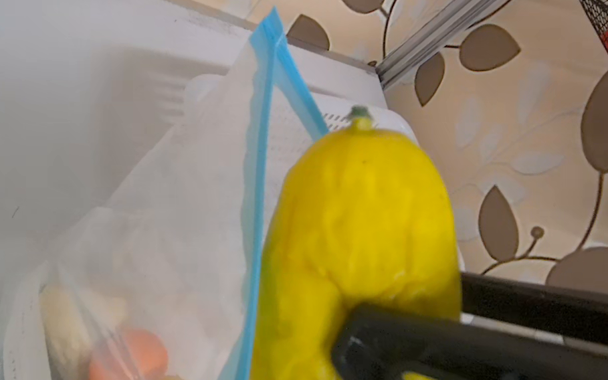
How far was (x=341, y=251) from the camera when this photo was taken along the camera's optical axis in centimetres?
10.3

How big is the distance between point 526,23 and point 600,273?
36.0 cm

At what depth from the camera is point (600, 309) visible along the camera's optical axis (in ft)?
0.391

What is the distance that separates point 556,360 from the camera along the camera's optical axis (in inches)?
3.32

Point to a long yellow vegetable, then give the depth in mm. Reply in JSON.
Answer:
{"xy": [356, 275], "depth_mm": 103}

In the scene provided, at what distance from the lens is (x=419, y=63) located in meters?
0.881

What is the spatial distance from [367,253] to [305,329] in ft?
0.072

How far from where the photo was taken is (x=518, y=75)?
0.755 meters

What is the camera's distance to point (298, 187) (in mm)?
109

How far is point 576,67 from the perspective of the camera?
70.0 centimetres

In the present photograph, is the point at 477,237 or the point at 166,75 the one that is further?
the point at 477,237

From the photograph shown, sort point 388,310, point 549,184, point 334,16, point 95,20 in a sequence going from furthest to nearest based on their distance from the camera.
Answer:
point 334,16 > point 549,184 > point 95,20 > point 388,310

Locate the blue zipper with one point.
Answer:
(254, 240)

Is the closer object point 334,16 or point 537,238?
point 537,238

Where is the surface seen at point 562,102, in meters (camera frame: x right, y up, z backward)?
(0.357, 0.113, -0.707)

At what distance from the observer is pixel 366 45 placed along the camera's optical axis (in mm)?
846

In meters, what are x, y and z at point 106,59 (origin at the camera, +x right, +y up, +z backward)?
(-0.223, 0.135, -0.483)

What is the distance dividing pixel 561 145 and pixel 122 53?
2.000 ft
